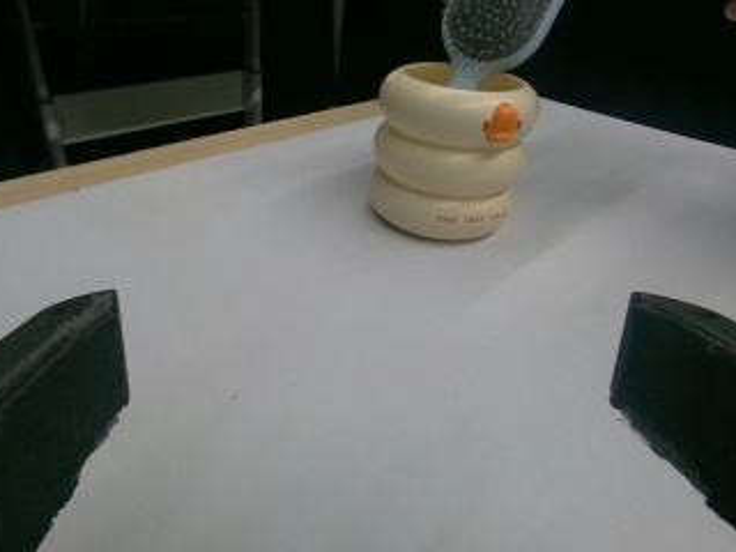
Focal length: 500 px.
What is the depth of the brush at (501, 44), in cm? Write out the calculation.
True size ≈ 5.9 cm
Opposite edges: (445, 44), (539, 44)
Size in pixels = 539 − 445 = 94 px
Depth = focal length × true size ÷ size in pixels = 500 × 5.9 ÷ 94 = 31.4 cm
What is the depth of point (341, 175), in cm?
42.7
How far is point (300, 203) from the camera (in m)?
0.380
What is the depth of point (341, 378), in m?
0.235
